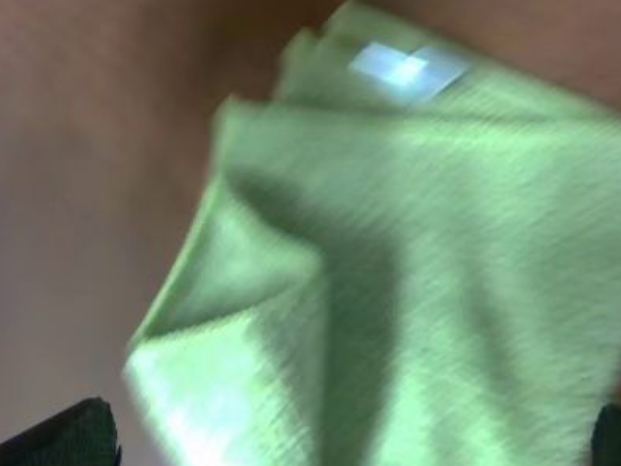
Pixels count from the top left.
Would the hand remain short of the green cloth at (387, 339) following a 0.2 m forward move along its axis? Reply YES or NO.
NO
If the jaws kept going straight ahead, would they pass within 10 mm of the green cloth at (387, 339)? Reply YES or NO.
NO
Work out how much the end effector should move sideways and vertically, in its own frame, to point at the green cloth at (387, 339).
right: 0.013 m, down: 0.028 m
